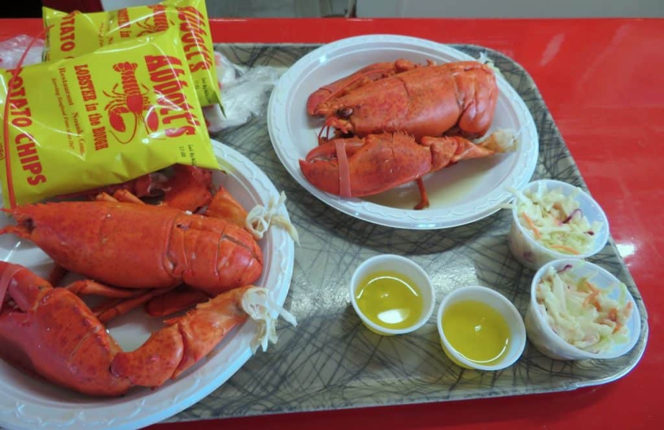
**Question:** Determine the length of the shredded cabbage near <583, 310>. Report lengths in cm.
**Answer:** 7.0 centimeters.

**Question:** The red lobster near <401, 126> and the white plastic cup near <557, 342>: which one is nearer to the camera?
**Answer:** The white plastic cup.

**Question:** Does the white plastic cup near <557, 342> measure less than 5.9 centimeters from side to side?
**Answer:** No.

